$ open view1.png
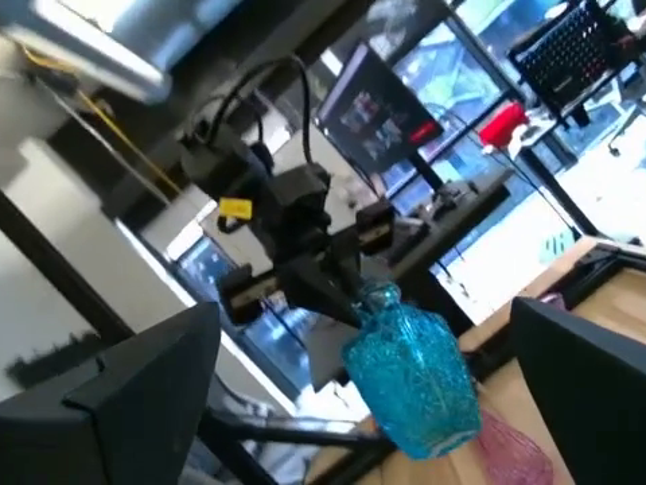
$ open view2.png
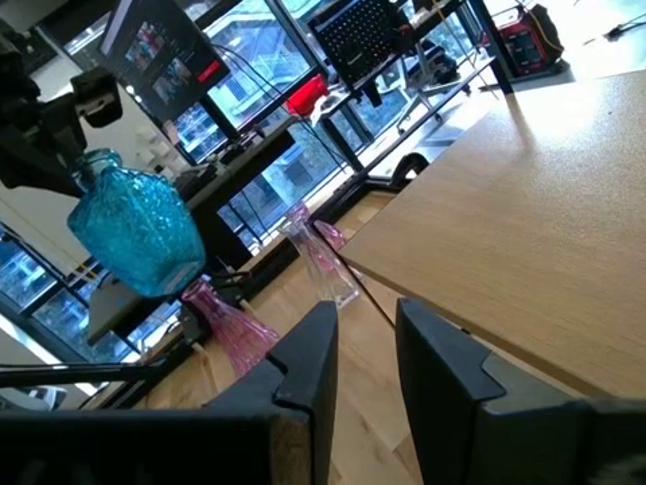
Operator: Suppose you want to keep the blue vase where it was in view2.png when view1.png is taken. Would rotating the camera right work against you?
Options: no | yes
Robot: no
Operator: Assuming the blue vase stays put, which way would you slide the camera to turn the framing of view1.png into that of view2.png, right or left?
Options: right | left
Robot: right
